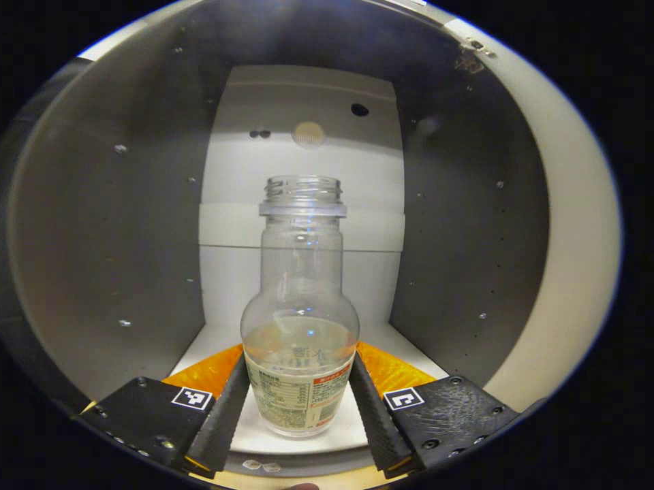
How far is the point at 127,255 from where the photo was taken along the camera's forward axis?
12.3cm

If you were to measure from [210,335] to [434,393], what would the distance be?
315 millimetres

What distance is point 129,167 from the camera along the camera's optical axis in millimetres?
111

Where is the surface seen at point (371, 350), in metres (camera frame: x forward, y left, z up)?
(0.124, -0.030, -0.077)

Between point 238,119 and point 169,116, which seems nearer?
point 169,116

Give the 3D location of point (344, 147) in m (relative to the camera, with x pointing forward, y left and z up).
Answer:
(0.324, -0.032, 0.182)

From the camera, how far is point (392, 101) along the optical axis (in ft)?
1.118

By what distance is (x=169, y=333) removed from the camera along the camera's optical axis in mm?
180

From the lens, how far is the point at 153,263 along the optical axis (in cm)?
16.6

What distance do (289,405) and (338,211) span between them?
0.117 metres

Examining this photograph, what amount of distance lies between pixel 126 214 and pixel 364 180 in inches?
12.69

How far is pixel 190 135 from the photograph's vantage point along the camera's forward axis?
0.210 metres

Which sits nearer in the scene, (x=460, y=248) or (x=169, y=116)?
(x=169, y=116)

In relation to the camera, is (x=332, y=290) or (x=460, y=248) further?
(x=460, y=248)

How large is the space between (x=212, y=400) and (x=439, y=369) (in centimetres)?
27.2

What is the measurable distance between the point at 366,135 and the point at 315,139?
92mm

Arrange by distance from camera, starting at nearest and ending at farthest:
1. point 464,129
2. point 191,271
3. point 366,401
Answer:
point 366,401, point 464,129, point 191,271

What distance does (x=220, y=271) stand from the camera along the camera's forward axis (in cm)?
29.7

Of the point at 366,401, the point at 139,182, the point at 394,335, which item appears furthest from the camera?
the point at 394,335

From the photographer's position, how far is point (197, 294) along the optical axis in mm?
273

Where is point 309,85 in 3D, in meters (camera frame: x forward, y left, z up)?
(0.306, 0.022, 0.344)

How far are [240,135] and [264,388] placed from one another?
367mm

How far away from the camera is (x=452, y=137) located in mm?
224
